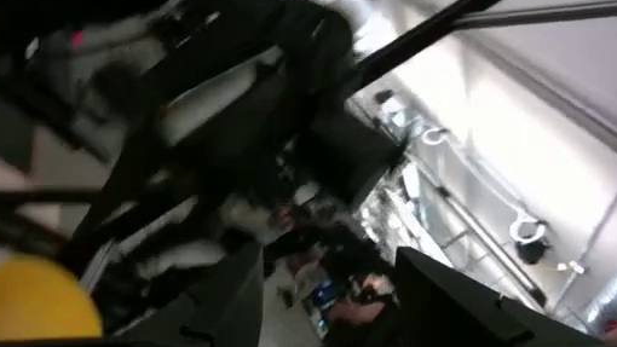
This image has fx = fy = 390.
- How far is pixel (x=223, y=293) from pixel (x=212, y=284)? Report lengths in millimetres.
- 5 millimetres
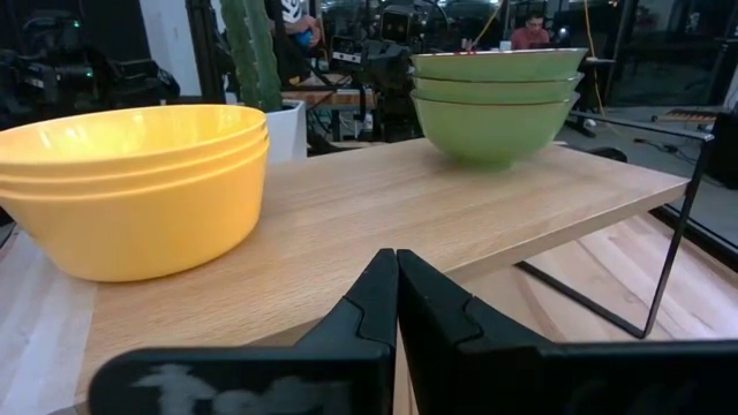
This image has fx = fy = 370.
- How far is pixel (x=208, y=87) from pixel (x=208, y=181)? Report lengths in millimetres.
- 663 millimetres
